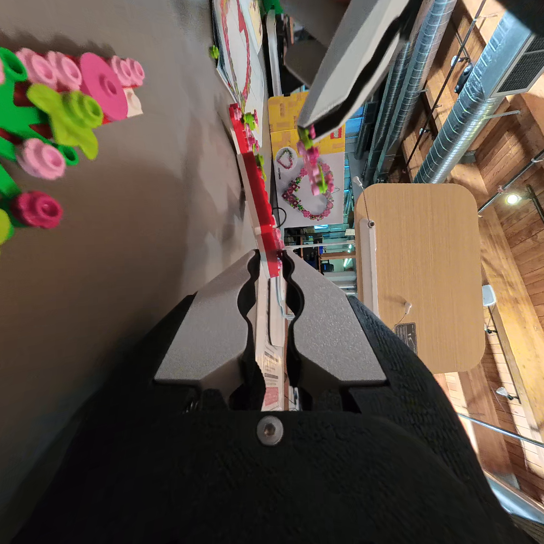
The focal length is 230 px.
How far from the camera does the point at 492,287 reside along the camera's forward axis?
9.475 feet

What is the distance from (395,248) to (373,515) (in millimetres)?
424

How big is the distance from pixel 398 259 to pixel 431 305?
105 millimetres

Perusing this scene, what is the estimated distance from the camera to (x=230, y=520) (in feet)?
0.13

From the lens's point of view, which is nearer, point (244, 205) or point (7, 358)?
point (7, 358)

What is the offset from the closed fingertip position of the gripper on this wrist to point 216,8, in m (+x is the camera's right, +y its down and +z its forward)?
(-0.045, -0.198, 0.030)

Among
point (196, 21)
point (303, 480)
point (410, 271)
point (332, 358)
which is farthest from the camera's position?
point (410, 271)

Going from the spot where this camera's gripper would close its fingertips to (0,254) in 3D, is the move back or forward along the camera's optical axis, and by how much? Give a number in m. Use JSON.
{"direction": "back", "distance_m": 0.102}

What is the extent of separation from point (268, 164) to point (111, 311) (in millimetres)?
393

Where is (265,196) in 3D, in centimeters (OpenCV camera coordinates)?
(-0.3, -4.2, 12.5)

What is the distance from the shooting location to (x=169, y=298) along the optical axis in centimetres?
11.1

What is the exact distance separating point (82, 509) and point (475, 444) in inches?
198.62

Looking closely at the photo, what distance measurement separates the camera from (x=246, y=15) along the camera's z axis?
27.0 centimetres

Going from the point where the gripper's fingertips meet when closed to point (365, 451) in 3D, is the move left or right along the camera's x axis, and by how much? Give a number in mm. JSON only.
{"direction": "right", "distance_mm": 19}

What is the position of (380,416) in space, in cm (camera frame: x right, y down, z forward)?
(2.7, 3.5, 5.6)

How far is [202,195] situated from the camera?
15.1cm

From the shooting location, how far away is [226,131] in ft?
0.66

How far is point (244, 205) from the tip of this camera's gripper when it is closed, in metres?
0.12

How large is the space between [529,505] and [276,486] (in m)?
3.75

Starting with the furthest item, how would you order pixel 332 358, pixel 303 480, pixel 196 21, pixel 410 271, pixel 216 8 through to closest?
pixel 410 271 > pixel 216 8 > pixel 196 21 > pixel 332 358 > pixel 303 480

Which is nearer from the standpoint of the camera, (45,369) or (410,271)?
(45,369)

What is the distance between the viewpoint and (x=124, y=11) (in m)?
0.09

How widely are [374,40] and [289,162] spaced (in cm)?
36.5

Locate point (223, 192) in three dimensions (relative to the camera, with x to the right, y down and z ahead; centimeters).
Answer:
(-4.0, -6.5, 18.7)

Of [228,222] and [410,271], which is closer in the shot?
[228,222]

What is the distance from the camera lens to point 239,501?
0.04 metres

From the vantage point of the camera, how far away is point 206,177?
15.8cm
